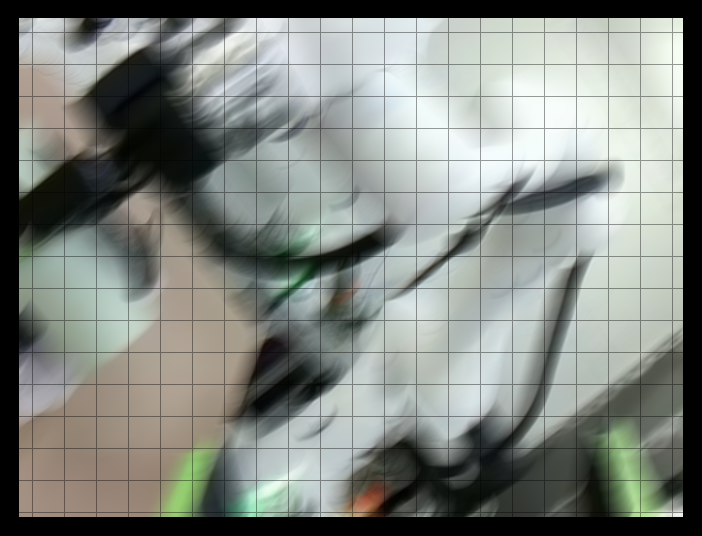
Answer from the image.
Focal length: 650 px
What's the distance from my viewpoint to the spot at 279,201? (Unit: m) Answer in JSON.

{"result_m": 2.813}

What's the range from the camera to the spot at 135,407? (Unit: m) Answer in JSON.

{"result_m": 0.611}

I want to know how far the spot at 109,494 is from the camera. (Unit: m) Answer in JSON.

{"result_m": 0.480}

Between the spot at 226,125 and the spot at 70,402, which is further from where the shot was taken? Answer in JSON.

{"result": "spot at 70,402"}

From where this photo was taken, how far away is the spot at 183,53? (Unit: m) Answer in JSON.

{"result_m": 0.366}

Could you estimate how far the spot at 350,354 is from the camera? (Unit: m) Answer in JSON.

{"result_m": 2.285}

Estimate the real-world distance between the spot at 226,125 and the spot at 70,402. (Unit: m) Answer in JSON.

{"result_m": 0.298}

